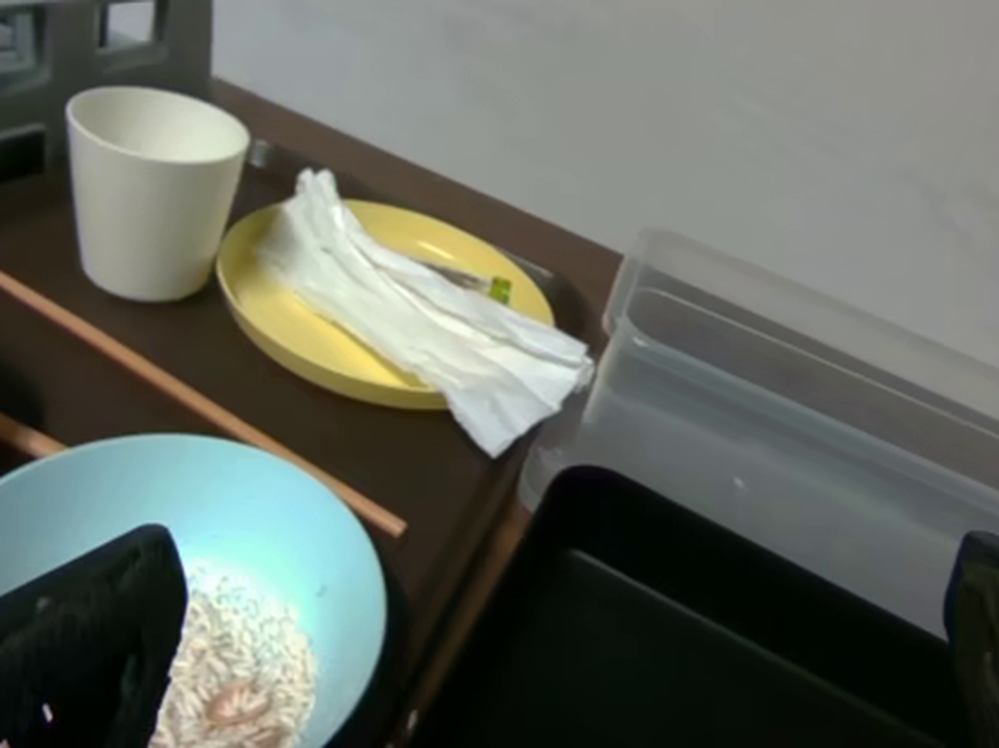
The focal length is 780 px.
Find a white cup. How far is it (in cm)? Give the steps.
Position in the image: (166, 130)
Edges: (157, 92), (157, 299)
Size in pixels = 299 − 92 = 207 px
Actual size ≈ 9.9 cm
Distance from the camera = focal length × actual size ÷ size in pixels = 780 × 9.9 ÷ 207 = 37.3 cm
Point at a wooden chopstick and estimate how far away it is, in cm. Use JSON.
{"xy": [13, 285], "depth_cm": 35.0}
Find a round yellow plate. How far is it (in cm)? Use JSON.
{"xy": [292, 333], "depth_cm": 39.2}
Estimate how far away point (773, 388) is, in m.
0.435
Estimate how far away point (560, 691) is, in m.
0.278
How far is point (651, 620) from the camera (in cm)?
32.0
